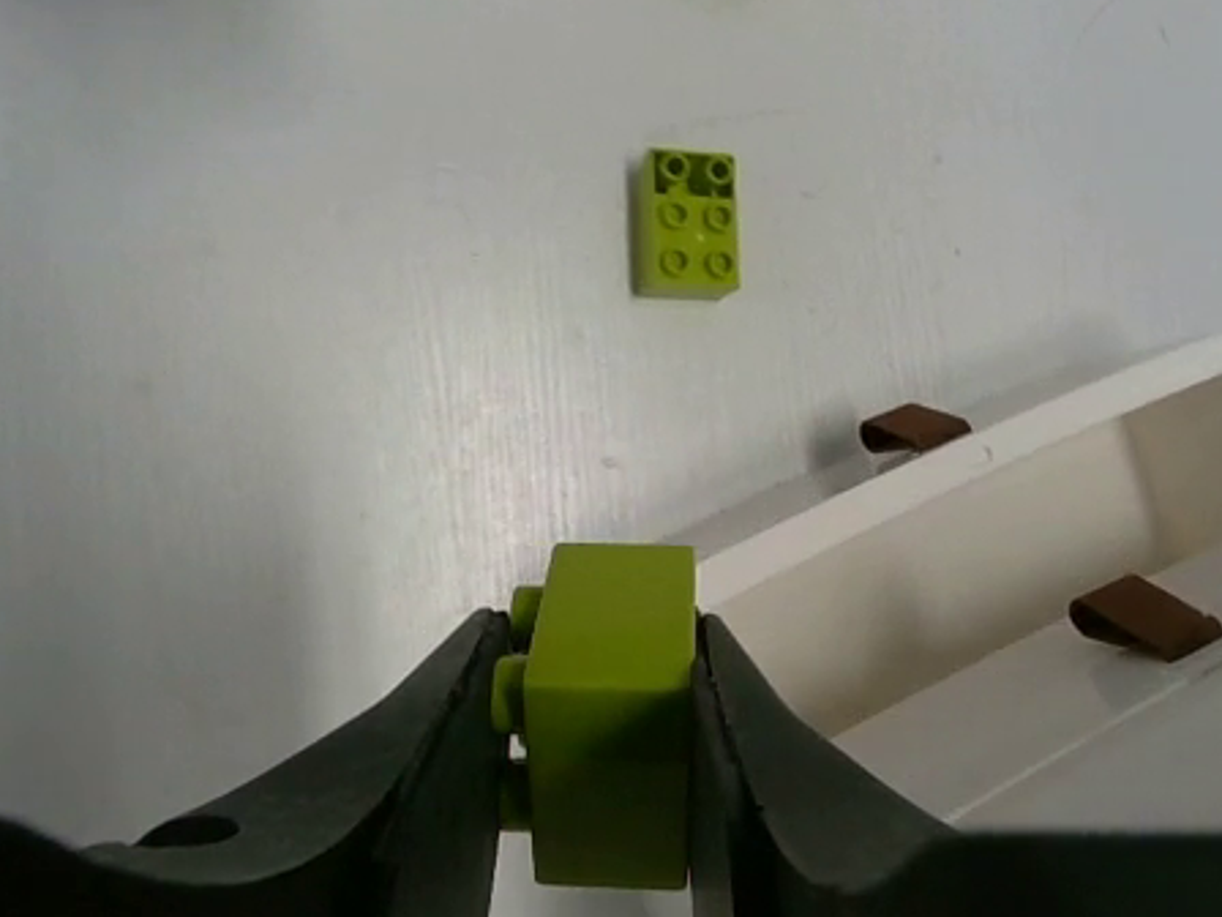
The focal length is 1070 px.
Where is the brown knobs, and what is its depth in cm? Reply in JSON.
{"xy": [1144, 620], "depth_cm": 28.5}
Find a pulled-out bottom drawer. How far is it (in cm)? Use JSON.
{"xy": [1054, 503], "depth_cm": 42.6}
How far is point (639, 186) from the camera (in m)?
0.380
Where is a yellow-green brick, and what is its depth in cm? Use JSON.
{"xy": [617, 776], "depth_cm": 13.1}
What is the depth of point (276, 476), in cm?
34.1
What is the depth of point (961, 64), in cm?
42.1
